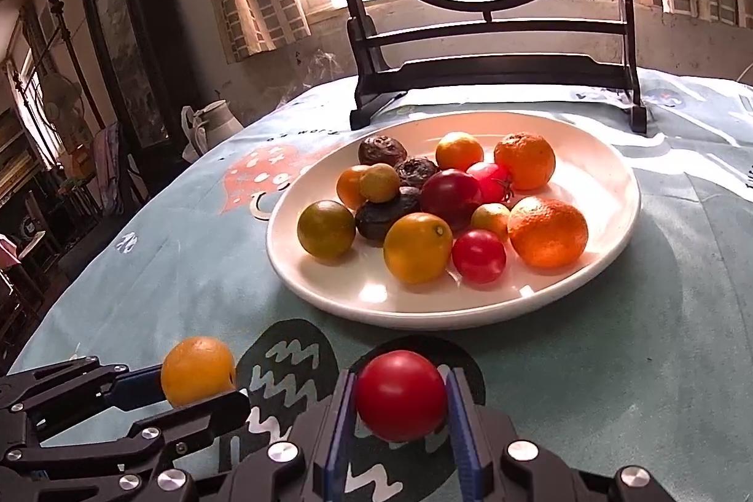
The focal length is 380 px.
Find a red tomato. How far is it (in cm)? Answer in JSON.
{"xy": [401, 403], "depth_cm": 10.9}
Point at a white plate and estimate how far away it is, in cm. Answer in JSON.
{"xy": [611, 172], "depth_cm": 22.8}
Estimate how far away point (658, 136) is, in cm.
29.7
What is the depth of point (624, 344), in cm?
16.0
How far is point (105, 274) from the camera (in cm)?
33.3
